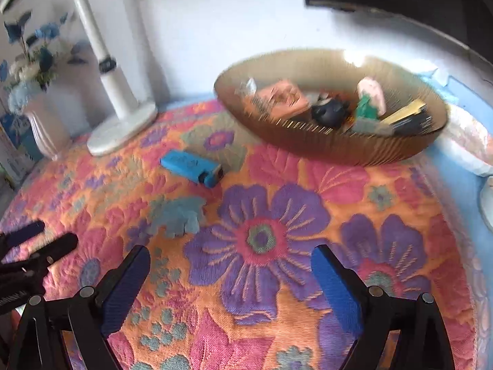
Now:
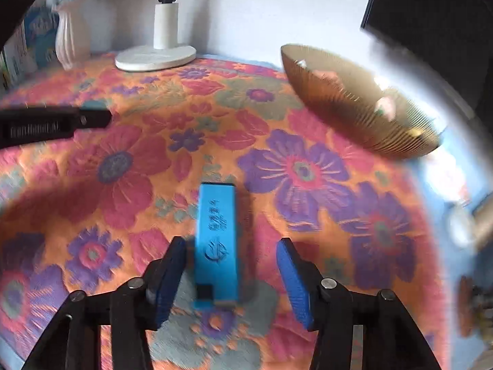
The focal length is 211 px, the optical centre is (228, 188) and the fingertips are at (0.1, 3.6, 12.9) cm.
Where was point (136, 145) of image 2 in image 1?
[102, 250]
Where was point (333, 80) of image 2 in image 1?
[286, 91]
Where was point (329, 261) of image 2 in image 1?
[285, 357]
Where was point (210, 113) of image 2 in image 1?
[163, 189]
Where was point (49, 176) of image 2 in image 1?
[49, 287]
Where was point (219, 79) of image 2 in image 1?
[177, 136]
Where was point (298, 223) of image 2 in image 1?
[247, 315]
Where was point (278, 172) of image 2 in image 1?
[227, 252]
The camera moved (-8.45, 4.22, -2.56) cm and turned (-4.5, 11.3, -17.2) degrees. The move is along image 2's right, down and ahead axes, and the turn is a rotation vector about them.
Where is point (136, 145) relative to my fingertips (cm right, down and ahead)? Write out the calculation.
Same point in image 1: (102, 250)
Lens distortion: too large to triangulate
Estimated depth ≈ 17.4 cm
Right of the camera ≈ -8.3 cm
Down from the camera ≈ -3.9 cm
Offset = (right, down, depth) − fingertips = (-8.3, -3.9, 17.4) − (0.1, 3.6, 12.9) = (-8.4, -7.5, 4.5) cm
Between the fingers? no
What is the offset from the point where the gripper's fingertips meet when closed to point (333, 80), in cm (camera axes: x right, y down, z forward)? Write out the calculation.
Same point in image 1: (286, 91)
Lens distortion: too large to triangulate
Estimated depth ≈ 22.1 cm
Right of the camera ≈ 13.5 cm
Down from the camera ≈ -13.9 cm
Offset = (right, down, depth) − fingertips = (13.5, -13.9, 22.1) − (0.1, 3.6, 12.9) = (13.4, -17.5, 9.2) cm
Between the fingers? no
